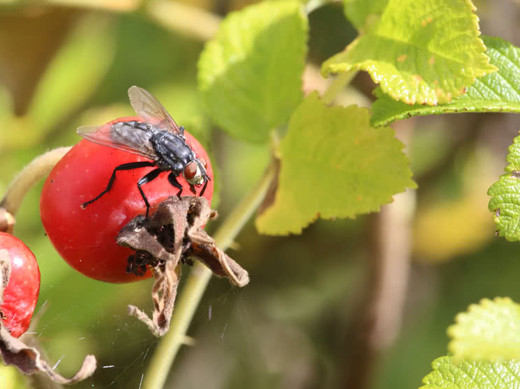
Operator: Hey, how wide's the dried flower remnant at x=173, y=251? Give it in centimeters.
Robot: 1.5
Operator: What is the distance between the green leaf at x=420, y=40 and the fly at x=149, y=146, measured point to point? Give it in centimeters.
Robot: 3.5
